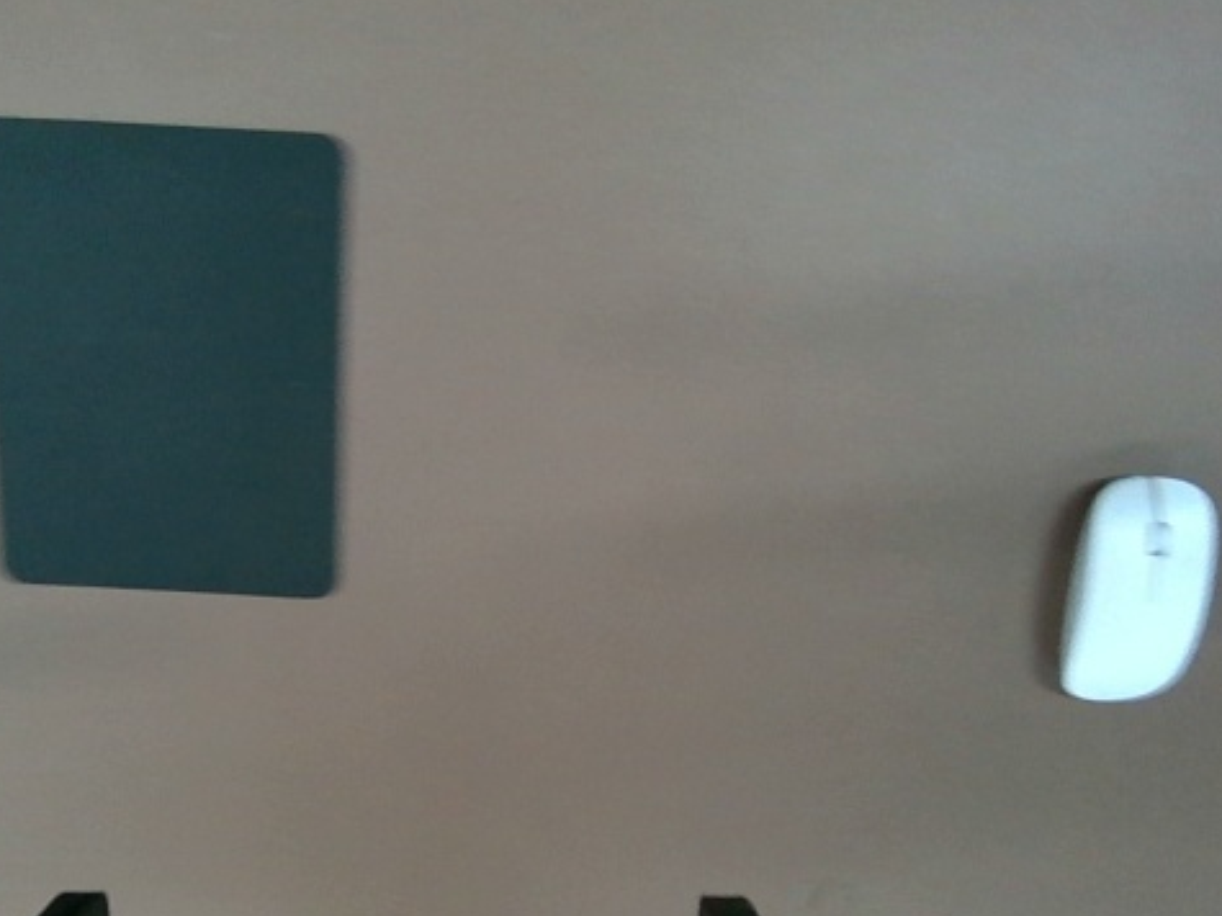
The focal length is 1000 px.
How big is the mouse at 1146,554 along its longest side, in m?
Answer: 0.109 meters.
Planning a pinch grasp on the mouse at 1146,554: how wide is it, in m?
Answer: 0.065 meters.
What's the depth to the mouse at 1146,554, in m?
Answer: 0.457 meters.
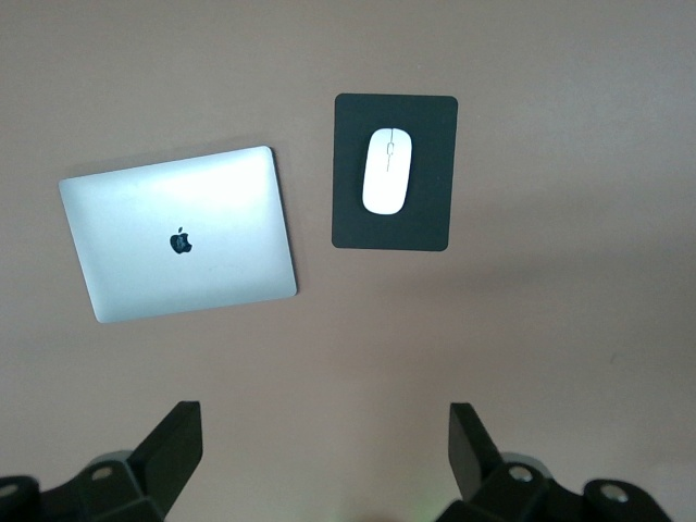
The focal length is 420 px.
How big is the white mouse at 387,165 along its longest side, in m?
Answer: 0.113 meters.
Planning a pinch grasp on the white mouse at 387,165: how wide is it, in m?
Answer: 0.056 meters.
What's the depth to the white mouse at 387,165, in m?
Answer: 0.554 meters.
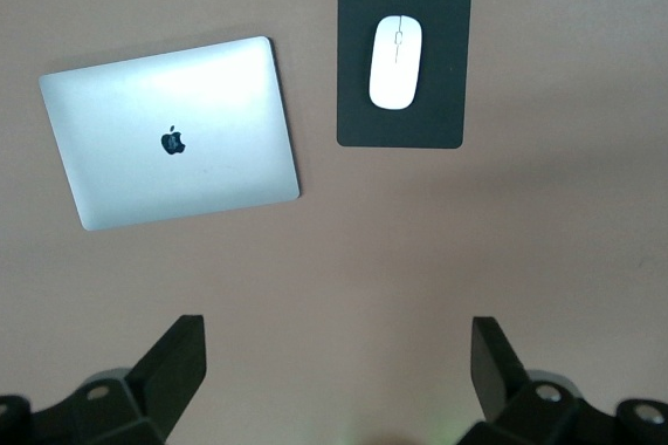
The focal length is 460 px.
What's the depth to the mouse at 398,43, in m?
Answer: 0.547 meters.
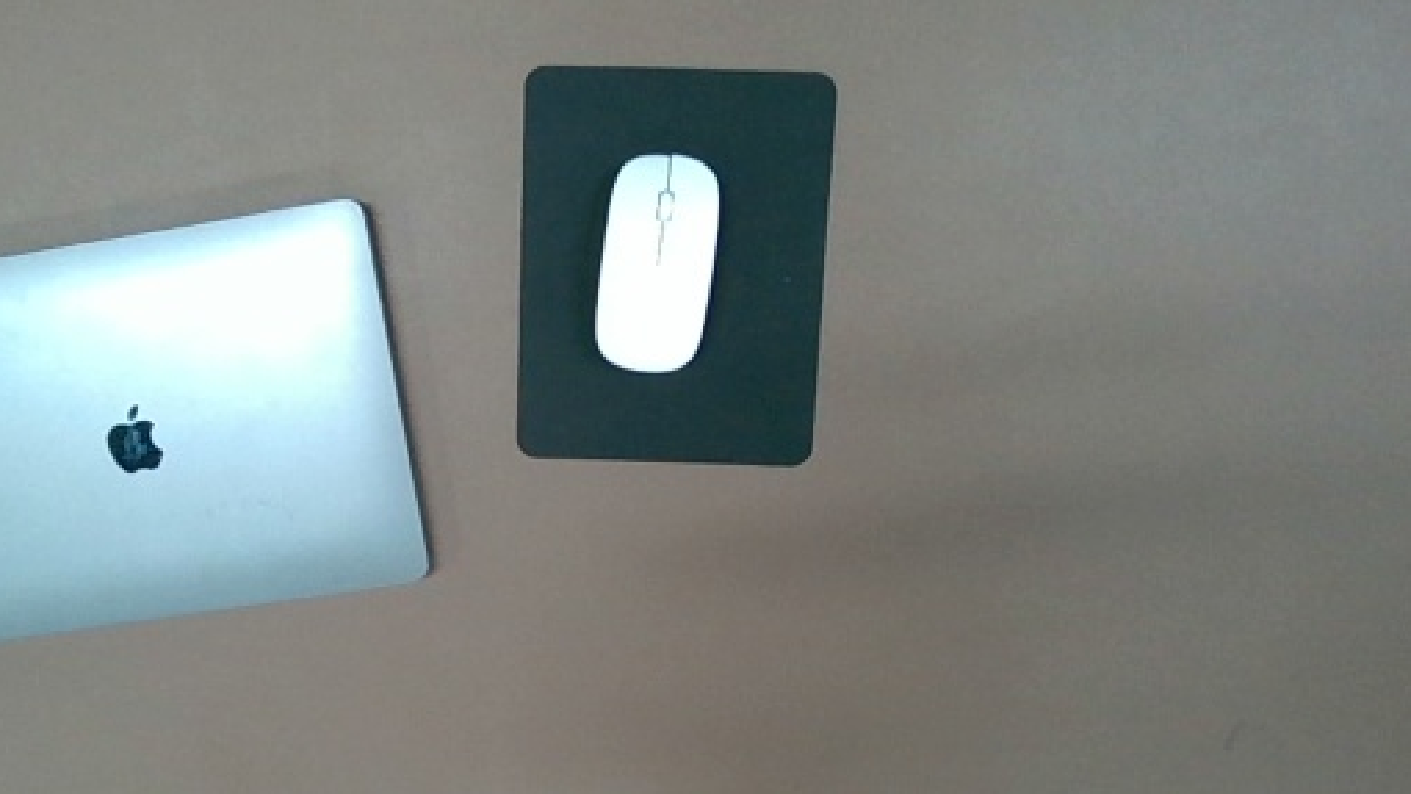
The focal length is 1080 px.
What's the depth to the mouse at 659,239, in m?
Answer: 0.556 meters.
